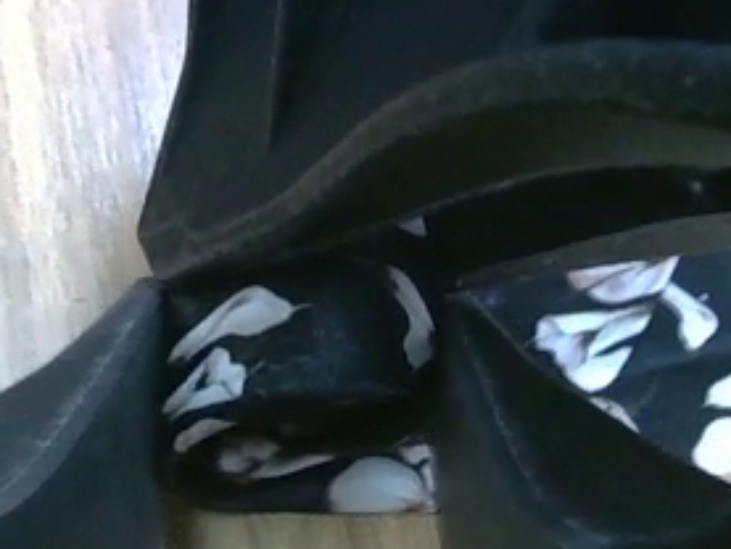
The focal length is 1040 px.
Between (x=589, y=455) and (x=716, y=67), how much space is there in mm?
44

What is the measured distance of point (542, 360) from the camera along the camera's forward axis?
155 millimetres

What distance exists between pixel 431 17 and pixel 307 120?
0.020 meters

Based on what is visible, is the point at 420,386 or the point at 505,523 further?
the point at 420,386

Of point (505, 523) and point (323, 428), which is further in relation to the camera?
point (323, 428)

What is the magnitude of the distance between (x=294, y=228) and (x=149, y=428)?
3.1cm

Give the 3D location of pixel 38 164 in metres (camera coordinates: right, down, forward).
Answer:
(-0.050, -0.017, 0.157)

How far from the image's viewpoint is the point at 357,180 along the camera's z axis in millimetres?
88

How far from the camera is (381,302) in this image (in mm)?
119

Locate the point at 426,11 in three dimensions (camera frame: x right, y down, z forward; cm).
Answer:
(0.5, -2.2, 8.5)

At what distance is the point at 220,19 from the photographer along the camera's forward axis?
11.9 cm

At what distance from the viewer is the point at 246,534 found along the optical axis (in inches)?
5.85

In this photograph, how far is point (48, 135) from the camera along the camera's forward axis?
159 millimetres

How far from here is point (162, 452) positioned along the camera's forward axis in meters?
0.126

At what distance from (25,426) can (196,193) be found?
0.119 feet

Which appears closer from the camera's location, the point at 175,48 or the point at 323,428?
the point at 323,428

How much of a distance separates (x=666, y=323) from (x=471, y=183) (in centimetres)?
8.3

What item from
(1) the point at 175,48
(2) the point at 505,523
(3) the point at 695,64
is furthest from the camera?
(1) the point at 175,48

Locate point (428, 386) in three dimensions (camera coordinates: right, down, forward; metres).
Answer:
(0.007, 0.013, 0.124)

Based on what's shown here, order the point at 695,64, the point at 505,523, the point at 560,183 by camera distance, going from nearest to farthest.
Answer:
1. the point at 695,64
2. the point at 505,523
3. the point at 560,183

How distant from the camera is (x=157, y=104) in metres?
0.165

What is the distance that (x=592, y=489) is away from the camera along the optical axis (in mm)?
77

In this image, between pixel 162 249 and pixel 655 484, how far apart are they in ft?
0.229
